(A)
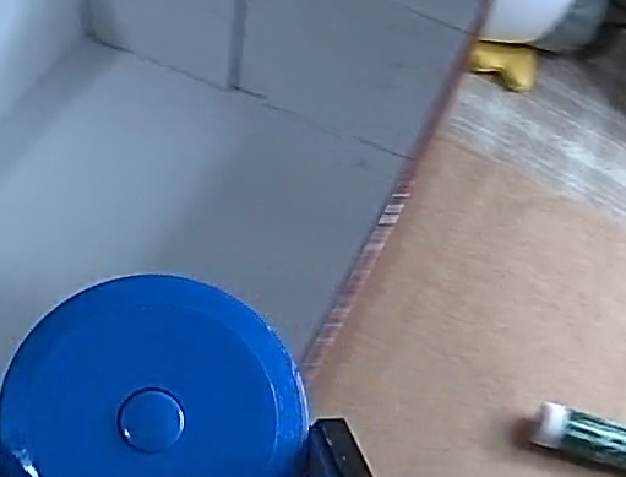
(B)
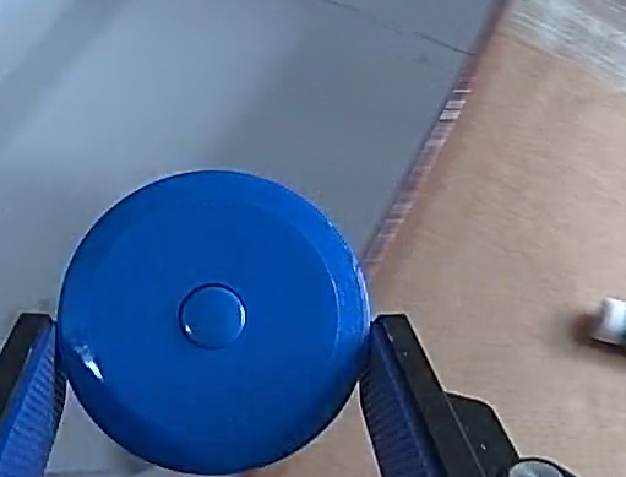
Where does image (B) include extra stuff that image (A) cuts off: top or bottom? bottom
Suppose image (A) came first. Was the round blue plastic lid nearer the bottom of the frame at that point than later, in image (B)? yes
